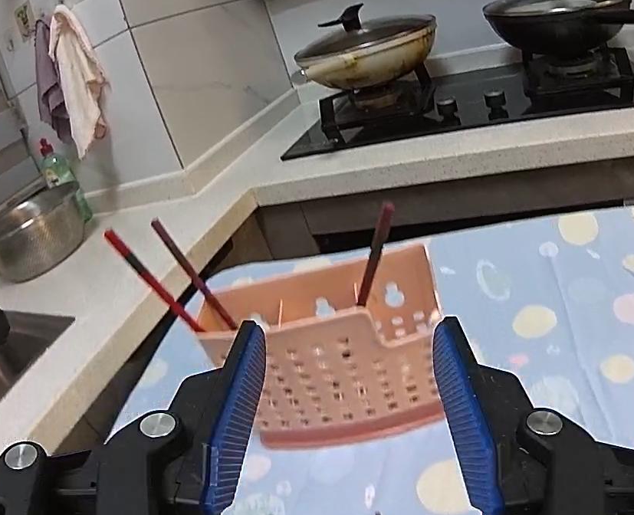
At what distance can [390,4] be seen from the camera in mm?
1112

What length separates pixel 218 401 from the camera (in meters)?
0.090

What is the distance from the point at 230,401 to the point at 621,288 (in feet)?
1.560

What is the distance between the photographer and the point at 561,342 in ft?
1.324

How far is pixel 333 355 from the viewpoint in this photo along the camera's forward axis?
34.3 cm

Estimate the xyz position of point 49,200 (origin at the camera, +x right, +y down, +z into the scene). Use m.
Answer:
(-0.612, -0.117, 0.956)

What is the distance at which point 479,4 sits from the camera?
3.386 feet

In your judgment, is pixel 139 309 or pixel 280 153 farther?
pixel 280 153

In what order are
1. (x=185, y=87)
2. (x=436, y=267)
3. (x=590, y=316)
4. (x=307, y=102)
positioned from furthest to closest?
1. (x=307, y=102)
2. (x=185, y=87)
3. (x=436, y=267)
4. (x=590, y=316)

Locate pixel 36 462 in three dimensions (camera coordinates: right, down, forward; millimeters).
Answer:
(-49, 37, 67)

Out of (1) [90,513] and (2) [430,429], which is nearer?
(1) [90,513]

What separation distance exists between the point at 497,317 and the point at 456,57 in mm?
894

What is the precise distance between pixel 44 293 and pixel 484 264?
72.2cm

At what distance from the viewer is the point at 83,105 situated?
83.4cm

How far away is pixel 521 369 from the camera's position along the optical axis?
1.300 ft

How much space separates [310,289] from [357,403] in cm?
10.1

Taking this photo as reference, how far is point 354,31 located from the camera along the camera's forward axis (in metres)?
0.904
